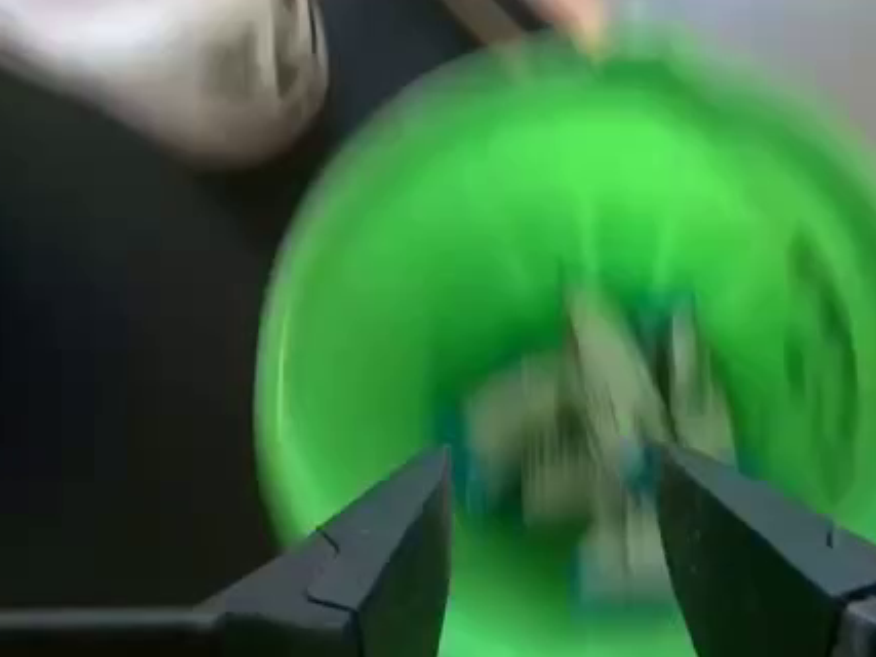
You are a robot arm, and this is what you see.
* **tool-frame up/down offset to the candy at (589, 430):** 5.5 centimetres down
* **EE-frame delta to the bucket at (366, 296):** 5.1 centimetres to the left, then 0.3 centimetres up, then 9.6 centimetres forward
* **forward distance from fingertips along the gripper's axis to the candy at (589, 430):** 12.5 centimetres
